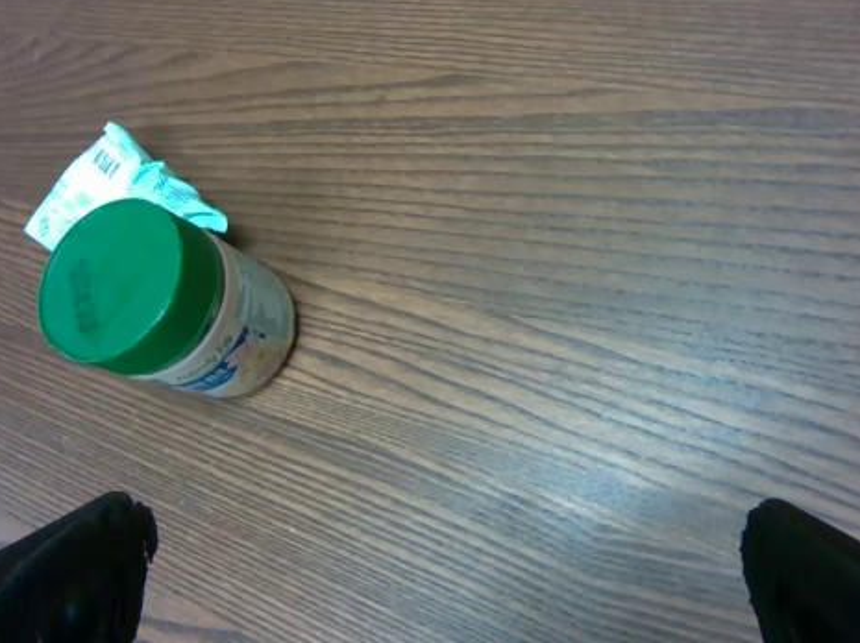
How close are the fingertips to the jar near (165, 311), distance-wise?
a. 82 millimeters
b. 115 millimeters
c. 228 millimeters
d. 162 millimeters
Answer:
d
